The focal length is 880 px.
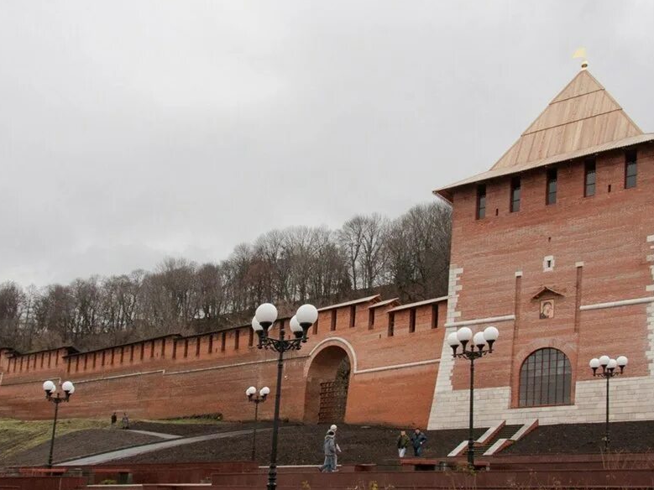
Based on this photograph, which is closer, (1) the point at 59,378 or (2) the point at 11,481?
(2) the point at 11,481

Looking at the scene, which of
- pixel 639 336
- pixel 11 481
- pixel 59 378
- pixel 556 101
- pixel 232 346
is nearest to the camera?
pixel 11 481

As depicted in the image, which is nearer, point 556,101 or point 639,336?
point 639,336

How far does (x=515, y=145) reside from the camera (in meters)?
30.2

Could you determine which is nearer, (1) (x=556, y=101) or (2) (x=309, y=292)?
(1) (x=556, y=101)

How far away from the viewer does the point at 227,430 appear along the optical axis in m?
32.6

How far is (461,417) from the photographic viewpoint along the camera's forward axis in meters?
27.2

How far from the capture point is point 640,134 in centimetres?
2680

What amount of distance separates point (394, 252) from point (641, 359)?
39.4 meters

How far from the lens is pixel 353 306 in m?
33.5

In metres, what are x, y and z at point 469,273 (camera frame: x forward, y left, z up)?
(29.03, -4.63, -0.94)

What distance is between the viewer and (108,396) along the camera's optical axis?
43871mm

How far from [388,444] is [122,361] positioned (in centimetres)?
2174

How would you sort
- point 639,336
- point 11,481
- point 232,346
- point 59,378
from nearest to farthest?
point 11,481 < point 639,336 < point 232,346 < point 59,378

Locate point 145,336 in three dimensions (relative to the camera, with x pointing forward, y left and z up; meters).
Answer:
(67.63, 14.00, -7.04)

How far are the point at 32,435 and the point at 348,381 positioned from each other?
546 inches

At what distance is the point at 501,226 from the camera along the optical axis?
28765mm

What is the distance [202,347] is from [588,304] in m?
19.3

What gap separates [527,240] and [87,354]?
26.9 meters

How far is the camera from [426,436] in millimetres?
25233

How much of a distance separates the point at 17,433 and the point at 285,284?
32.3 m

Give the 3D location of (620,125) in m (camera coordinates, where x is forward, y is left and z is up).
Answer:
(27.85, -9.07, 3.70)

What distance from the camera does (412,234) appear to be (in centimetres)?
6413
